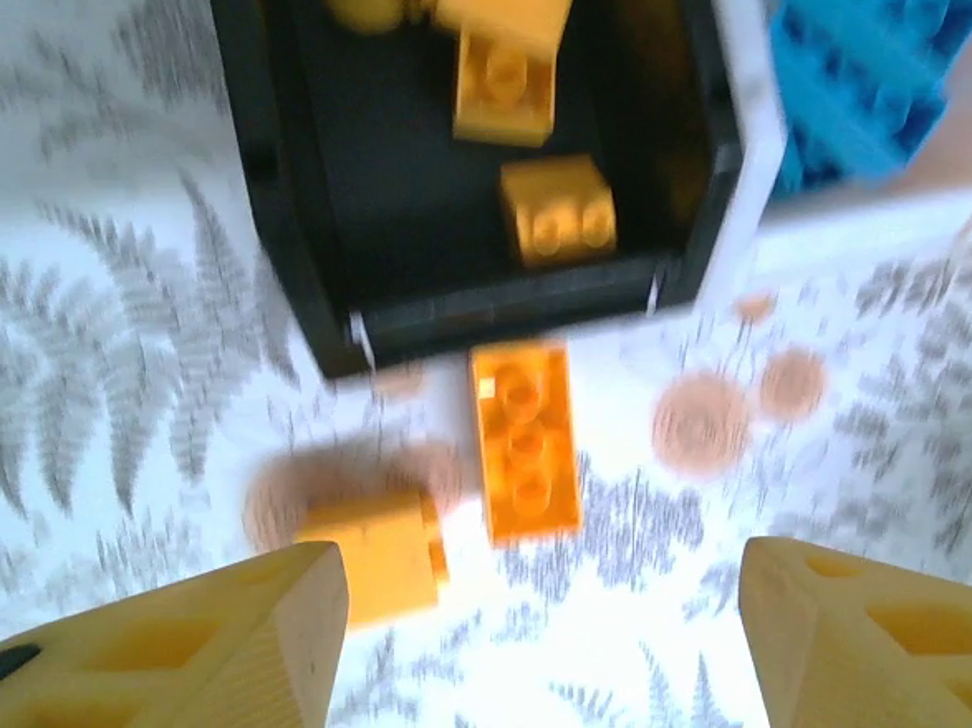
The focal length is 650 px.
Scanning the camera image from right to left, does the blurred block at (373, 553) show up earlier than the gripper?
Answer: No.
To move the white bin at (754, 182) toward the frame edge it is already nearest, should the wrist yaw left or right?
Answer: Left.
